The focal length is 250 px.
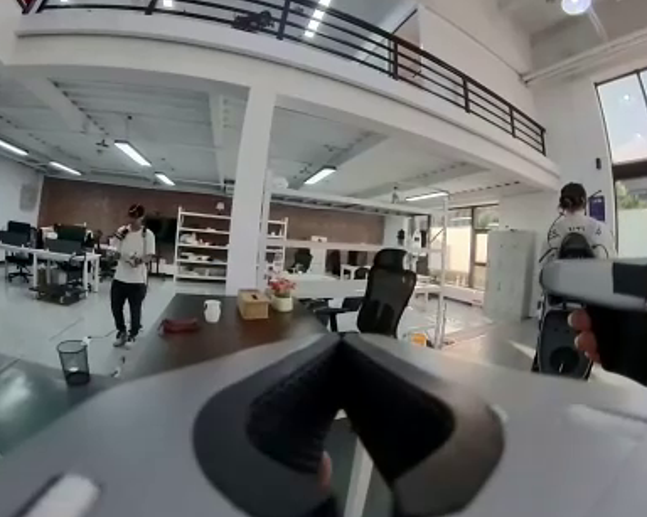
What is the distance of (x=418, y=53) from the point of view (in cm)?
211.2

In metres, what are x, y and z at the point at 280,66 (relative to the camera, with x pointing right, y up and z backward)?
(-0.334, 1.382, -1.509)

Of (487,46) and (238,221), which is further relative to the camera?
(487,46)

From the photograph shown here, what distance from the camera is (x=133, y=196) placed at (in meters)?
4.394

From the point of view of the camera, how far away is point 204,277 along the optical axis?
4868mm

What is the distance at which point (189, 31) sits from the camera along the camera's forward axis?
1.174m

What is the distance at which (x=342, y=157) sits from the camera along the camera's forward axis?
3242 mm

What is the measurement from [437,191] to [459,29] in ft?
9.277

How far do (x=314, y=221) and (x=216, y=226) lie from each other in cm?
199.4

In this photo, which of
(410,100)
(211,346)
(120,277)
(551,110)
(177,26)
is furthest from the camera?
(551,110)

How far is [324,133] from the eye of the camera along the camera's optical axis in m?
2.715

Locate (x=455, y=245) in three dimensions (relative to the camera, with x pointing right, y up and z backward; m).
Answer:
(2.975, 0.239, -5.301)

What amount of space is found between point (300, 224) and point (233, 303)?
3910 mm

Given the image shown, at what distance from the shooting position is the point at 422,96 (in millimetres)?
1900

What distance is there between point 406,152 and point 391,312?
2400 mm

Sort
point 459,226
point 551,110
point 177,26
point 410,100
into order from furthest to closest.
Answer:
1. point 459,226
2. point 551,110
3. point 410,100
4. point 177,26

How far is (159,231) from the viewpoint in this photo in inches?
183.90

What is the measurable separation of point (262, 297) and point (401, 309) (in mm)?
819

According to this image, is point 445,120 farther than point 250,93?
Yes

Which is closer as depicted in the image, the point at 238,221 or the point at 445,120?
the point at 238,221

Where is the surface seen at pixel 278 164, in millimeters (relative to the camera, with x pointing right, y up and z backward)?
(-718, 1469, -3768)

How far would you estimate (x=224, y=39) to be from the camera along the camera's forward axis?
1.271 meters

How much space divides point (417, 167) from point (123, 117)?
4160 millimetres
